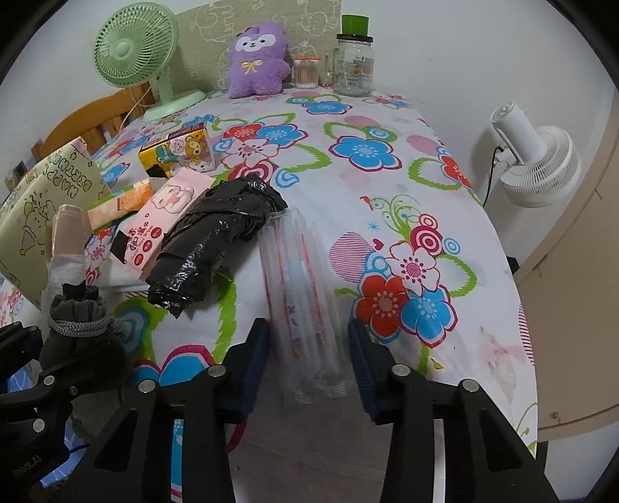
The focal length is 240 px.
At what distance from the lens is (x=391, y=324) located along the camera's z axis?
12.8 centimetres

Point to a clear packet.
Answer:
(305, 286)

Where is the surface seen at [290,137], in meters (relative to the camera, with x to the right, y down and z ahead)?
(-0.021, -0.155, 0.261)

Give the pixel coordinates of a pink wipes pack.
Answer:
(154, 228)

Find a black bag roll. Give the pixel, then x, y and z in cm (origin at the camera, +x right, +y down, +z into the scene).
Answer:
[209,243], at (-5.2, -1.1, 11.9)

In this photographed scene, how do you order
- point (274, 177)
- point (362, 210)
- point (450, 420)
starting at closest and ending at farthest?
point (450, 420), point (362, 210), point (274, 177)

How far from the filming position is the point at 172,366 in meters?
0.112

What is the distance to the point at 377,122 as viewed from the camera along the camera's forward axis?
30.2 cm

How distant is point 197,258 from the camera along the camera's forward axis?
113 mm

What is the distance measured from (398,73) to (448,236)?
54.6 centimetres

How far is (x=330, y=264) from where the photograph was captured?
152mm

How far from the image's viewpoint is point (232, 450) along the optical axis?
8.7 centimetres

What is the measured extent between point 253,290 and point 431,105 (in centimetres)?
67.7

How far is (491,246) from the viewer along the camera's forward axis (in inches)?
6.37

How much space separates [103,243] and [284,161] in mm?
204

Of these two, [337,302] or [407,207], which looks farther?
[407,207]

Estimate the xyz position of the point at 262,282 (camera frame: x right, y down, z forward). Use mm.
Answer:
(-28, 11, 145)

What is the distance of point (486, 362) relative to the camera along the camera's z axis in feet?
0.355

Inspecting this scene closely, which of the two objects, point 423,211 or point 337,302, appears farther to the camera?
point 423,211

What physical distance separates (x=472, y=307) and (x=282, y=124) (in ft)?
1.021
